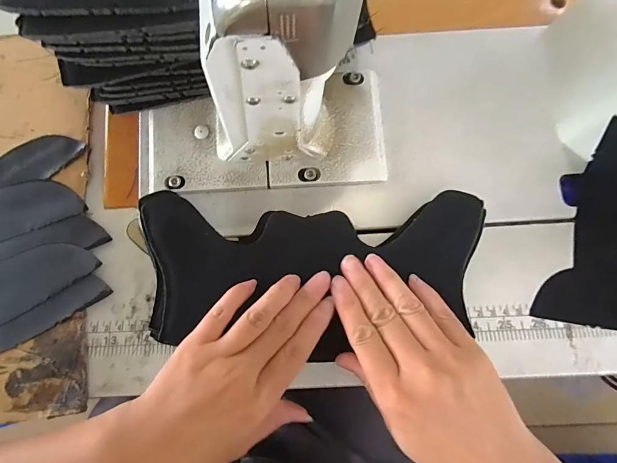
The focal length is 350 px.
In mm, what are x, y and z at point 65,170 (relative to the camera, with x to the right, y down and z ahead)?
(-214, -54, 293)

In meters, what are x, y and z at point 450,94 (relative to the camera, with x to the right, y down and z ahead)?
(0.124, -0.121, 0.326)

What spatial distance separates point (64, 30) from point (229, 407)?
24.5 centimetres

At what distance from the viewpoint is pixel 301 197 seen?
302mm

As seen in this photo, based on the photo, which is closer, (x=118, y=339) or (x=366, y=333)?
(x=366, y=333)

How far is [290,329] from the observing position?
0.768ft

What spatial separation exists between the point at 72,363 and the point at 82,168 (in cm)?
16.3

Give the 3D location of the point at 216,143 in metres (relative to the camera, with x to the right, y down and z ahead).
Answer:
(-0.079, -0.075, 0.293)

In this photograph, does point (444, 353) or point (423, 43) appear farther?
point (423, 43)

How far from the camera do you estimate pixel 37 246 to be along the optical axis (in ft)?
0.896

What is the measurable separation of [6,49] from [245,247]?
0.328 meters

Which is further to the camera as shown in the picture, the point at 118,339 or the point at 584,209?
the point at 584,209

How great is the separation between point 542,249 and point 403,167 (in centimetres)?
13.2

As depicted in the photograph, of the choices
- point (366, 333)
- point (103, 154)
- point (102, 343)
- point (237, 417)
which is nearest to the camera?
point (237, 417)

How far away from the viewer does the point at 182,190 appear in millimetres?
285

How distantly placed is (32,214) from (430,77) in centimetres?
36.6

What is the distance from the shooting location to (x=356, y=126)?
0.305 m

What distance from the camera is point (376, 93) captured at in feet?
1.035

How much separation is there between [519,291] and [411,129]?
0.158 m

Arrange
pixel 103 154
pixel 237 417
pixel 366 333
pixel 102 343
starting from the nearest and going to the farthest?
pixel 237 417 → pixel 366 333 → pixel 102 343 → pixel 103 154

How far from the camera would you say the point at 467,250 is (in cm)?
26.6

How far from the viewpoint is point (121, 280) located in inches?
10.79

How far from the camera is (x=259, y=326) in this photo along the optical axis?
22.4 centimetres
